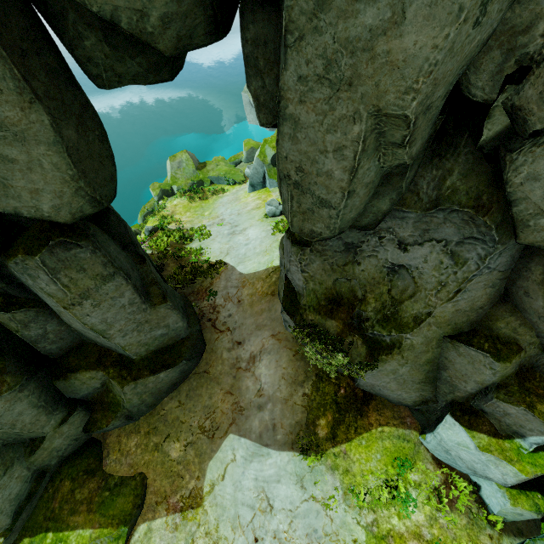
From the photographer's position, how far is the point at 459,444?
6770 mm

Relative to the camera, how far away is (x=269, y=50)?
4.13m

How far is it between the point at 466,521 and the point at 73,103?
13.3 meters

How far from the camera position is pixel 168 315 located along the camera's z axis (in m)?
9.69

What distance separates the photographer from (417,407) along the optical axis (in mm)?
7691

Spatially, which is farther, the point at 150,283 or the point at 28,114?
the point at 150,283

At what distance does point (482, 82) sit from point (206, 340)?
1114 cm

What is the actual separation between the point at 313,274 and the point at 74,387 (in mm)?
8964

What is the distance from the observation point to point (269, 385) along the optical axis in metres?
9.65

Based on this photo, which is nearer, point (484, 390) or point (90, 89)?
point (484, 390)

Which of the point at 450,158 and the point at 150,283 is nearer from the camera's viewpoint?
the point at 450,158

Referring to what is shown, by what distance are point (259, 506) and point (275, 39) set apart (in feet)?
38.3

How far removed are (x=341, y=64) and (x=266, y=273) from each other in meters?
9.19

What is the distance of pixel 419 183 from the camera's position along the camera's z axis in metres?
4.91

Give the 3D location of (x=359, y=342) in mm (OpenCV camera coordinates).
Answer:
(2241, 1804, 6996)

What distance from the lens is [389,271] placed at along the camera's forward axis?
21.3 ft

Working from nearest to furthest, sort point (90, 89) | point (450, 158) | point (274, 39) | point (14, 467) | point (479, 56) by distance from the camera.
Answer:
point (479, 56), point (274, 39), point (450, 158), point (14, 467), point (90, 89)

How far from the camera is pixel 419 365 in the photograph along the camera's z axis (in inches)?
268

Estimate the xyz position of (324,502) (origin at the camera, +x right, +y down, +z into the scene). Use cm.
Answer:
(162, 715, 842)

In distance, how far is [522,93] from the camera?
3.07 meters

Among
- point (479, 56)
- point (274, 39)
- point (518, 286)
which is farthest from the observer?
point (518, 286)

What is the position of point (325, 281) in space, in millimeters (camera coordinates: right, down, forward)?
(1395, 253, 7031)

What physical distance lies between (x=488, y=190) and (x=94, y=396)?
12.7 metres
